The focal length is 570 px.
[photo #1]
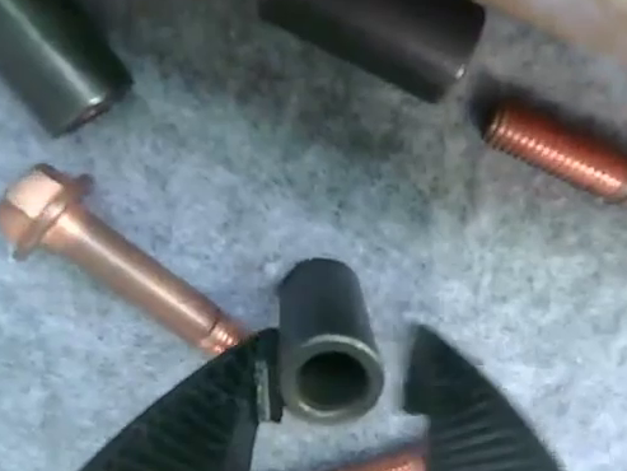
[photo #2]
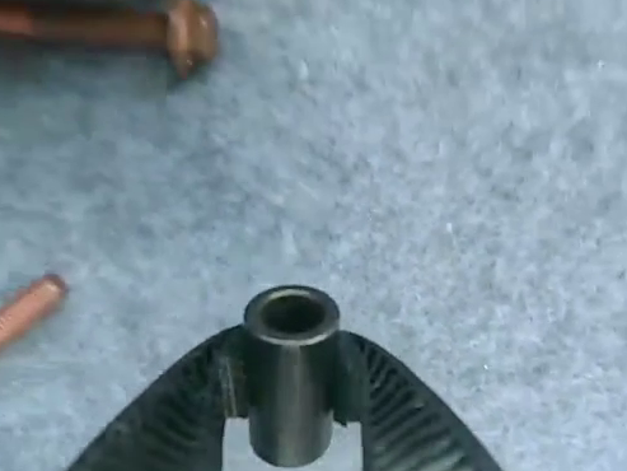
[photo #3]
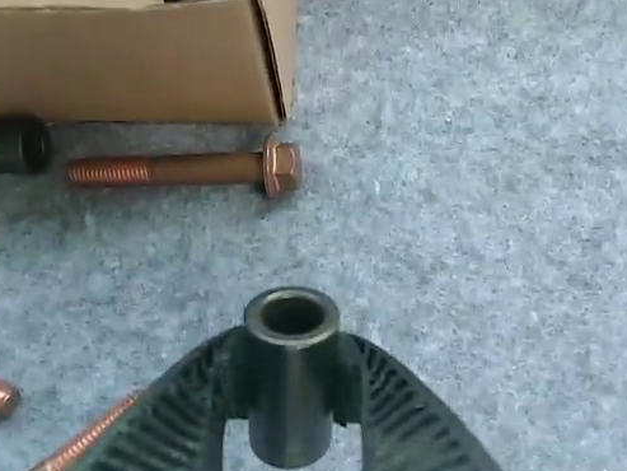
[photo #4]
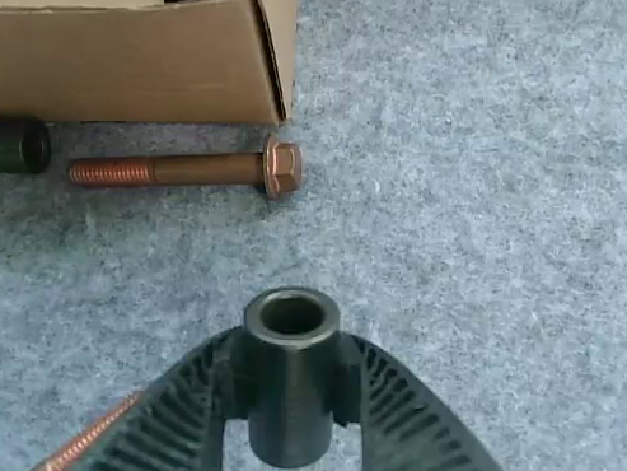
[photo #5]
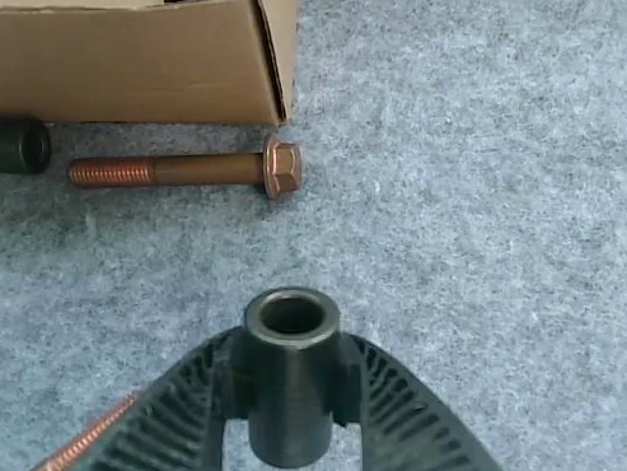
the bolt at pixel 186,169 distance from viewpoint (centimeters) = 18.5
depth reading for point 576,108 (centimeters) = 19.0
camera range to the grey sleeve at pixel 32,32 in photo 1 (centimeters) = 10.5
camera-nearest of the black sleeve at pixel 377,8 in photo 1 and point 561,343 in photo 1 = black sleeve at pixel 377,8 in photo 1
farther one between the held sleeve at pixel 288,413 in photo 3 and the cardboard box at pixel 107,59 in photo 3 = cardboard box
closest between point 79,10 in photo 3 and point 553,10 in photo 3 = point 79,10 in photo 3
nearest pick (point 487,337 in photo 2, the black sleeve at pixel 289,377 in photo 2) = black sleeve at pixel 289,377 in photo 2
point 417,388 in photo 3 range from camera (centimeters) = 10.5
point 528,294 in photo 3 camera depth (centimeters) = 17.2
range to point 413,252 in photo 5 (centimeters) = 18.1
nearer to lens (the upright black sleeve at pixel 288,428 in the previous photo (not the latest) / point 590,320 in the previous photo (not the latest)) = upright black sleeve at pixel 288,428 in the previous photo (not the latest)
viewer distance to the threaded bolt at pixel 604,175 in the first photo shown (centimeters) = 10.6
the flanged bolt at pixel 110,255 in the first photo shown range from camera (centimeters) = 12.5
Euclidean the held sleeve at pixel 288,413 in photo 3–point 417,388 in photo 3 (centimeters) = 2.7
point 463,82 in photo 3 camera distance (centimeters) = 19.8
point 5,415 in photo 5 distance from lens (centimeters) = 18.3
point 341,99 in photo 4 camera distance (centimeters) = 20.2
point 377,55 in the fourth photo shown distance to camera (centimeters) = 20.6
